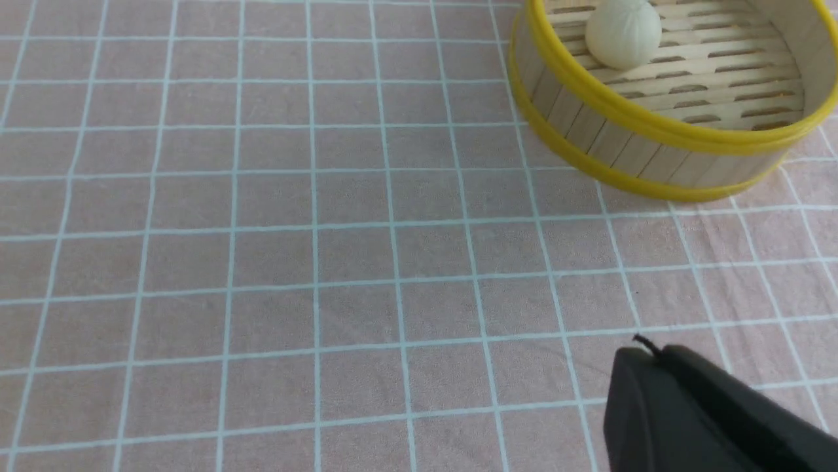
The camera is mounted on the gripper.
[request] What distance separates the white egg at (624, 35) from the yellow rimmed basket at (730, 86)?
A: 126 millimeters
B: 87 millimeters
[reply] B
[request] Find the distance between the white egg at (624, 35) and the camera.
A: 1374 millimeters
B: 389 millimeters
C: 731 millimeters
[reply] B
